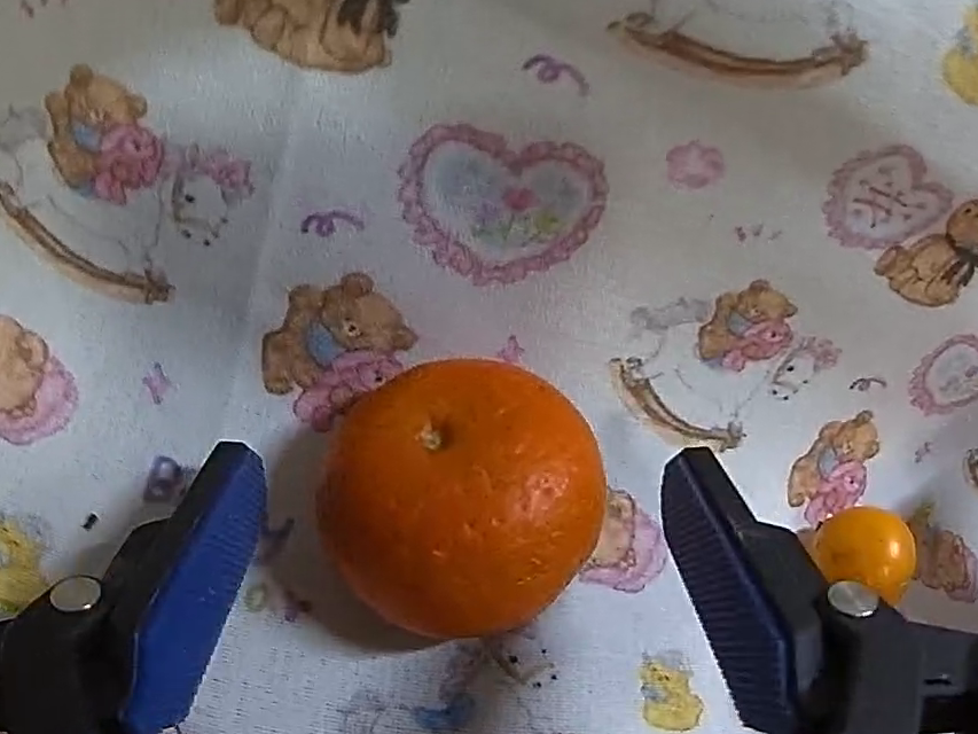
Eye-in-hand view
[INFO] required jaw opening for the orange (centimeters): 4.7
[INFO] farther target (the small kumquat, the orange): small kumquat
